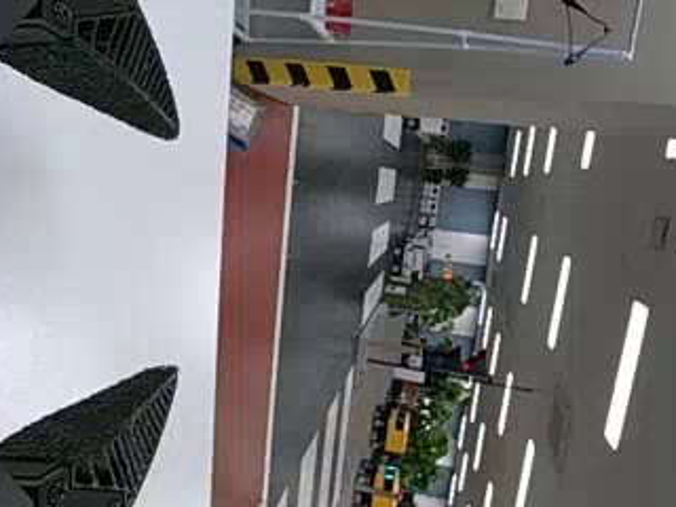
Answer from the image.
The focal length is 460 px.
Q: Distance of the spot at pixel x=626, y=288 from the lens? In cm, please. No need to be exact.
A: That's 396 centimetres.
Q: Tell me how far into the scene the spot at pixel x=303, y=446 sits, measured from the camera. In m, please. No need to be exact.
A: Roughly 4.39 metres from the viewpoint.
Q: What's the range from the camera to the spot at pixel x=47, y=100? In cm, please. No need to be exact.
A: Somewhere near 26 centimetres.
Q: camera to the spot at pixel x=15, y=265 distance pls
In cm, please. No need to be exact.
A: Its depth is about 26 centimetres.
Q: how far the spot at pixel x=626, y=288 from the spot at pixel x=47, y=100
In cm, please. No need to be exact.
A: Roughly 463 centimetres.
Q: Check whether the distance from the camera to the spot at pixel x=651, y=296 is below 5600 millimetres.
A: Yes
